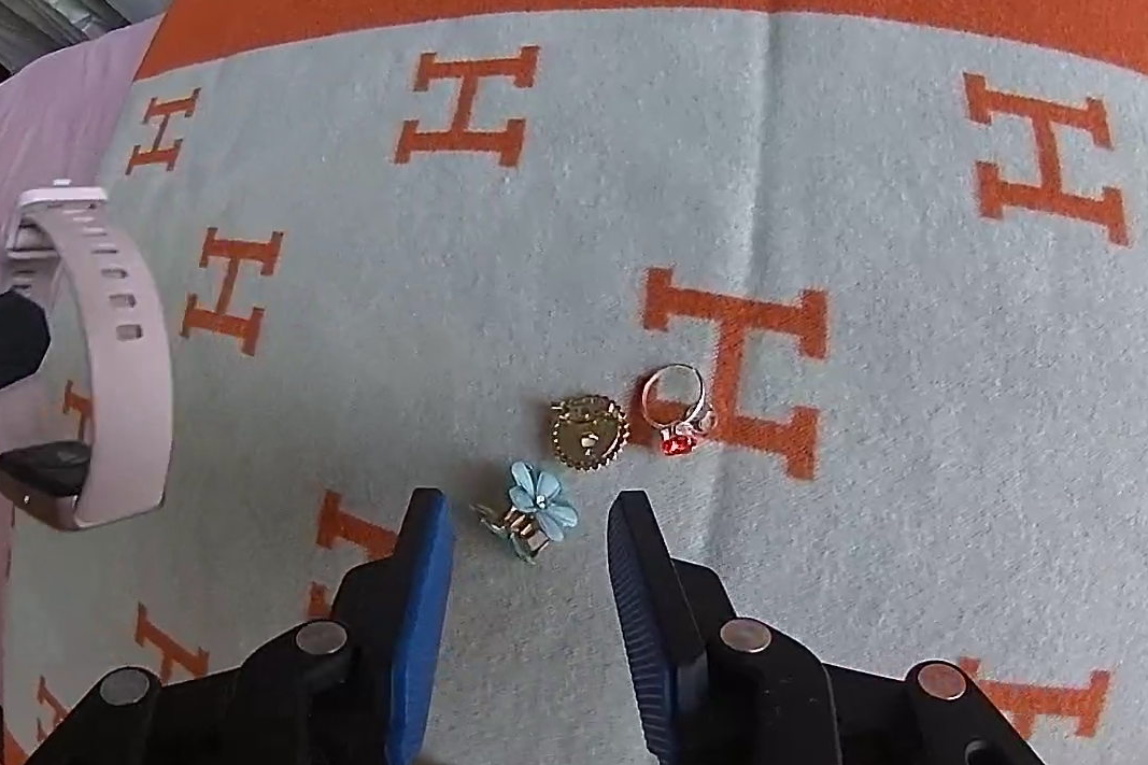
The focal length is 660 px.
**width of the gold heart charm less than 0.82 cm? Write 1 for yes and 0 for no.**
0

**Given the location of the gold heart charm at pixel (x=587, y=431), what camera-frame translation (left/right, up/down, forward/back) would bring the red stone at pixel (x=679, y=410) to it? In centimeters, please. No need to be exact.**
2 to the left, then 1 down, then 0 forward

